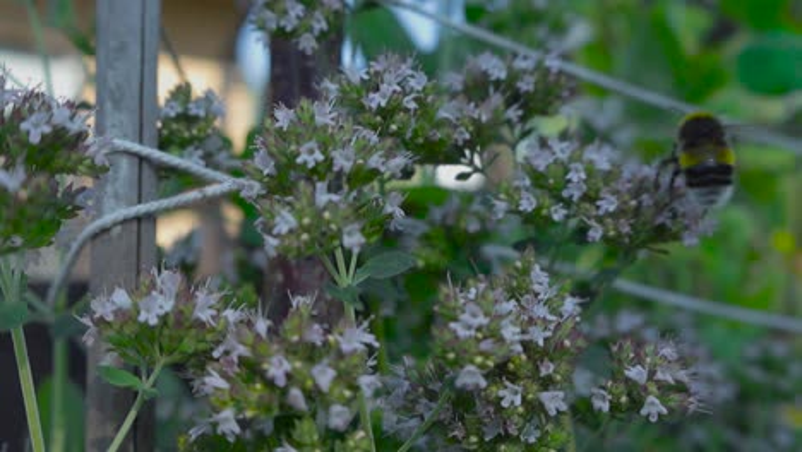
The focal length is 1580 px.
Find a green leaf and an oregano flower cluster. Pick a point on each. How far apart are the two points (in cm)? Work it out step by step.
Green leaf: at (384, 266), depth ≈ 27.4 cm
Oregano flower cluster: at (323, 182), depth ≈ 26.8 cm
Difference in the image plane ≈ 1.8 cm
Depth difference = 27.4 − 26.8 = 0.6 cm
Distance = √(difference in the image plane² + depth difference²) = √(1.8² + 0.6²) = 1.9 cm
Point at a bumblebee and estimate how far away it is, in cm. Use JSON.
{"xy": [703, 160], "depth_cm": 34.4}
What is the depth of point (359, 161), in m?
0.268
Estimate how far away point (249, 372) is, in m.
0.255
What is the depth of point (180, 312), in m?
0.264
